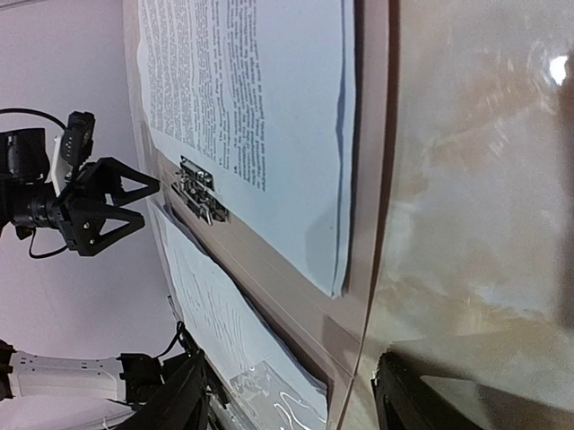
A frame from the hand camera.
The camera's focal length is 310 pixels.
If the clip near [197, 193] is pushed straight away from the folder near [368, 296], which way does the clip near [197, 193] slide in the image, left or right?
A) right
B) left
B)
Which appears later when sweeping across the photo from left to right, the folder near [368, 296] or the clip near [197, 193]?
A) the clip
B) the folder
B)
